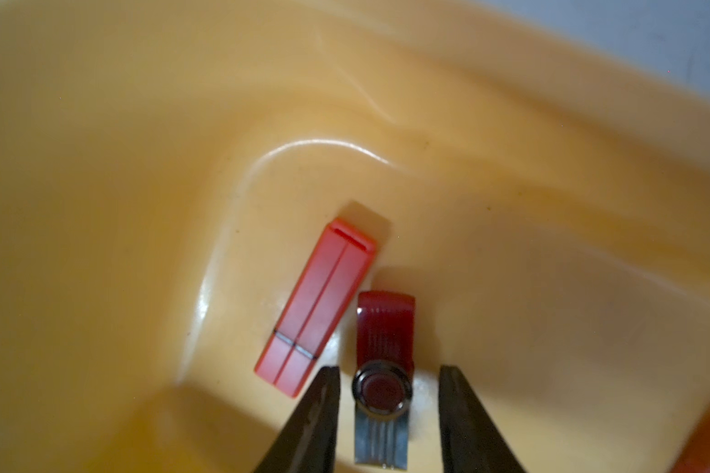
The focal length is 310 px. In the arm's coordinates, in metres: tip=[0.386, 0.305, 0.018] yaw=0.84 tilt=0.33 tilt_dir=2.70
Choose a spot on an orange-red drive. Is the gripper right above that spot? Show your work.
Orange-red drive: pixel (317, 306)
Where the gripper would land: (381, 384)
Error right in the image: about -0.021 m
Error up in the image: about 0.023 m
Image right, in the arm's axes = (cos(yaw), sin(yaw)) = (cos(0.84), sin(0.84)) = (0.667, 0.745)
Image up, in the arm's axes = (-sin(yaw), cos(yaw)) = (-0.745, 0.667)
Move = error right * image right + error up * image up = -0.021 * (0.667, 0.745) + 0.023 * (-0.745, 0.667) = (-0.031, 0.000) m
New position = tip + move = (0.386, 0.305) + (-0.031, 0.000) = (0.355, 0.305) m
Distance to move = sqrt((-0.031)^2 + 0.000^2) = 0.031 m
Lined up (within 0.02 m)? 0.031 >= 0.02, so no
